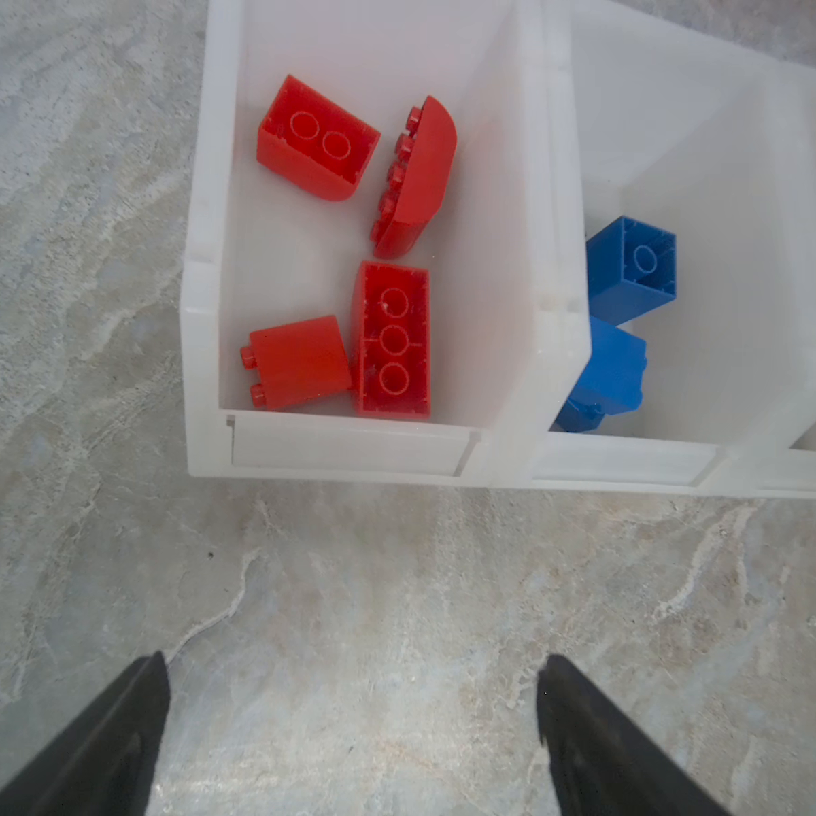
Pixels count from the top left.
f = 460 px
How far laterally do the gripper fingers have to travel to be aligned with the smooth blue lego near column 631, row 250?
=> Estimate: 130 mm right.
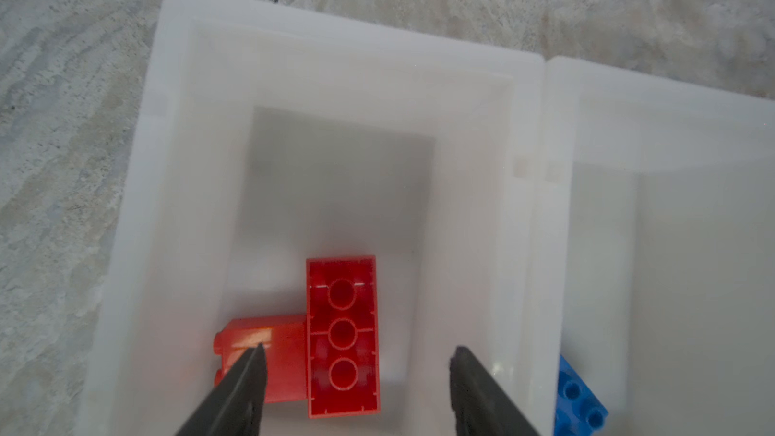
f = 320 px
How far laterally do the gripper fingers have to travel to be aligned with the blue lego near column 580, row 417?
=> Estimate: 102 mm right.
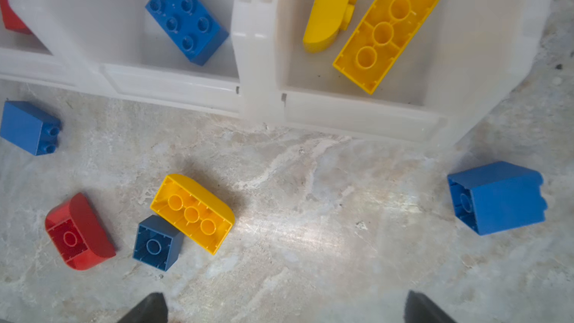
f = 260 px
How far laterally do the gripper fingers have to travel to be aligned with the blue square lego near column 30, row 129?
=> Estimate: 224 mm left.
